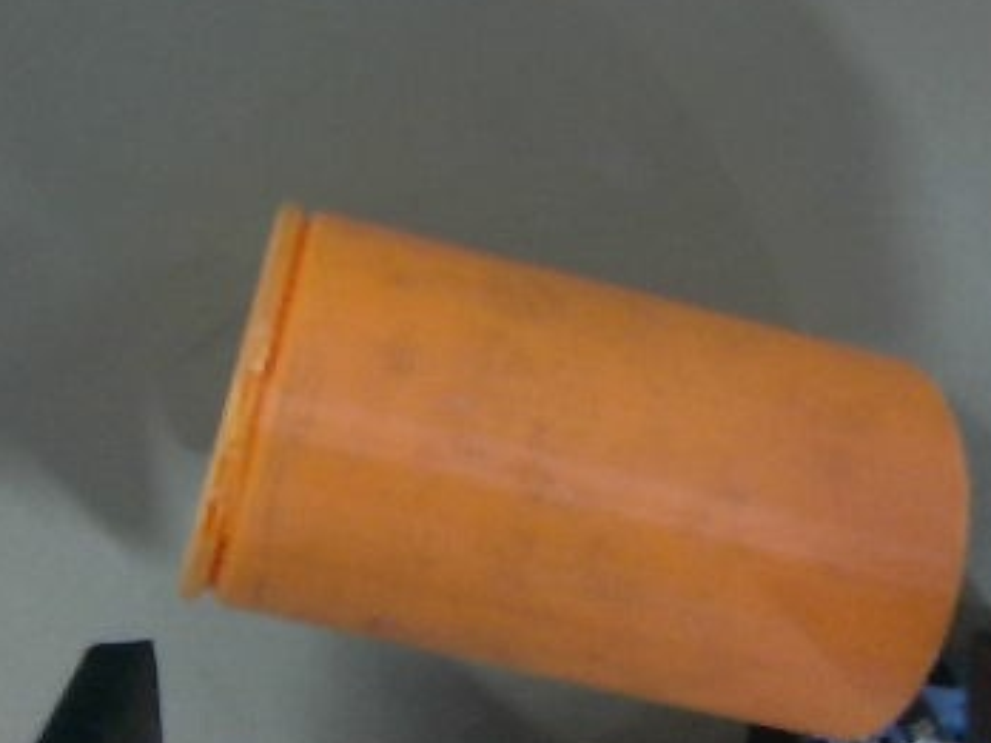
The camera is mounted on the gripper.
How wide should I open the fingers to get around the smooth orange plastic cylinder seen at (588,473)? Edge to edge, the smooth orange plastic cylinder seen at (588,473) spans 4.4 centimeters.
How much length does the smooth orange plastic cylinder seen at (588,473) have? End to end, the smooth orange plastic cylinder seen at (588,473) spans about 8.1 centimeters.
